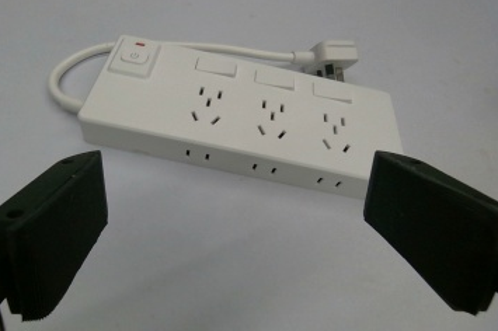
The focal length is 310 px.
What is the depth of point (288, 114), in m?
0.21
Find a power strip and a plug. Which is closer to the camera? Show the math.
Power strip: pixel (194, 107), depth ≈ 20.1 cm
Plug: pixel (337, 56), depth ≈ 24.0 cm
Compare the depths: 20.1 < 24.0
Closer to the camera: power strip
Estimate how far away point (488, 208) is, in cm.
6.4
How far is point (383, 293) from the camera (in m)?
0.18
